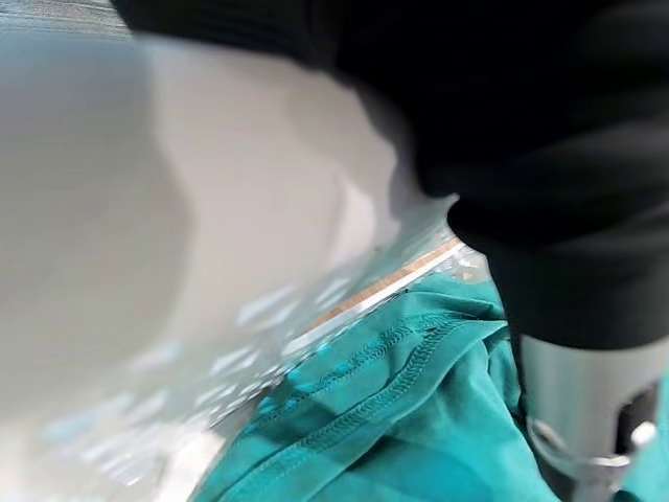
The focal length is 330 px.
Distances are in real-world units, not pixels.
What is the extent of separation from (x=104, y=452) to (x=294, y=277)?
62mm

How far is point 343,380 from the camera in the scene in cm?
13.8

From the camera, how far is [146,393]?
6.8 cm

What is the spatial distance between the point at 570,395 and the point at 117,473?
12.0cm

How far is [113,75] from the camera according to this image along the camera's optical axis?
0.120 feet

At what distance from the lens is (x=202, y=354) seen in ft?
0.224

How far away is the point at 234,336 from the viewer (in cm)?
7.1

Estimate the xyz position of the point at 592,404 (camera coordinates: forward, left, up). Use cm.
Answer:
(6.1, -4.7, -2.5)

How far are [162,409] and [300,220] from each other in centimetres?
6.3

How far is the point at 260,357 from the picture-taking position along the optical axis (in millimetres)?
101

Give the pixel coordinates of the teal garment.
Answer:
(398,419)

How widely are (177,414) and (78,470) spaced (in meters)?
0.024

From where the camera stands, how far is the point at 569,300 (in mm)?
54

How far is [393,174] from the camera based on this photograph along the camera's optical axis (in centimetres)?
6.2

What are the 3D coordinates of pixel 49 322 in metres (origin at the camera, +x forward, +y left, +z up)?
(0.042, 0.037, -0.007)

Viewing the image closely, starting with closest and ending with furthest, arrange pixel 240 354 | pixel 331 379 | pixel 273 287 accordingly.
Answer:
pixel 273 287 < pixel 240 354 < pixel 331 379

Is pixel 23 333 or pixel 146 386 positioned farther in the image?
pixel 146 386
